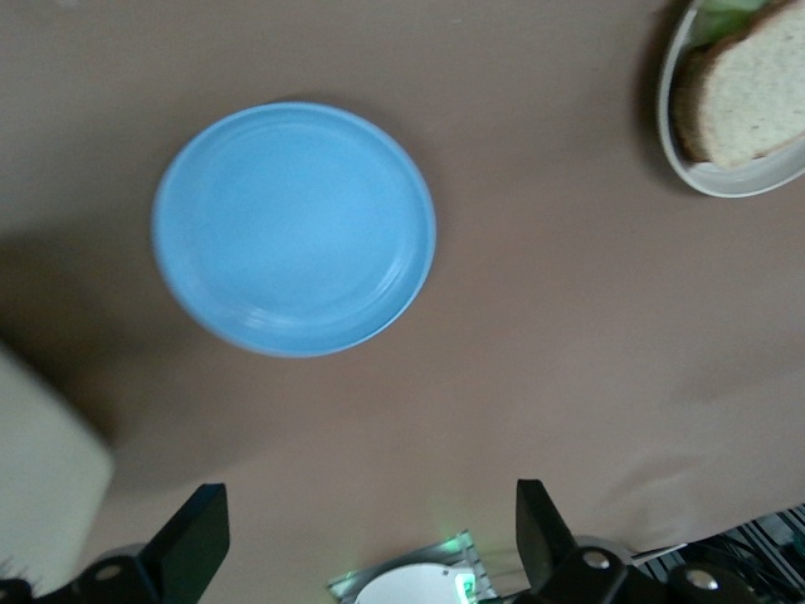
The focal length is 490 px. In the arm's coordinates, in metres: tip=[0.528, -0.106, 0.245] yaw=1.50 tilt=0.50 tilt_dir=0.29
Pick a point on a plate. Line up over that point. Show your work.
Plate: at (294, 223)
Going straight down, the gripper lands at: (328, 223)
Offset right in the picture ~ -0.025 m
Offset up in the picture ~ 0.002 m
Picture right, in the arm's axes = (cos(yaw), sin(yaw)) = (cos(1.50), sin(1.50)) = (0.071, 0.997)
Picture up, in the arm's axes = (-sin(yaw), cos(yaw)) = (-0.997, 0.071)
Move = offset right * picture right + offset up * picture up = -0.025 * (0.071, 0.997) + 0.002 * (-0.997, 0.071) = (-0.004, -0.025) m
Goal = tip + move = (0.528, -0.106) + (-0.004, -0.025) = (0.524, -0.131) m
Length of the move = sqrt((-0.004)**2 + (-0.025)**2) = 0.025 m
Lined up already (within 0.02 m)? 0.025 >= 0.02, so no
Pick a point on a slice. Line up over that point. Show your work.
Slice: at (738, 95)
Going straight down, the gripper lands at: (328, 223)
Offset right in the picture ~ 0.305 m
Offset up in the picture ~ 0.081 m
Picture right, in the arm's axes = (cos(yaw), sin(yaw)) = (cos(1.50), sin(1.50)) = (0.071, 0.997)
Picture up, in the arm's axes = (-sin(yaw), cos(yaw)) = (-0.997, 0.071)
Move = offset right * picture right + offset up * picture up = 0.305 * (0.071, 0.997) + 0.081 * (-0.997, 0.071) = (-0.059, 0.310) m
Goal = tip + move = (0.528, -0.106) + (-0.059, 0.310) = (0.469, 0.204) m
Length of the move = sqrt((-0.059)**2 + 0.310**2) = 0.316 m
Lined up already (within 0.02 m)? 0.316 >= 0.02, so no
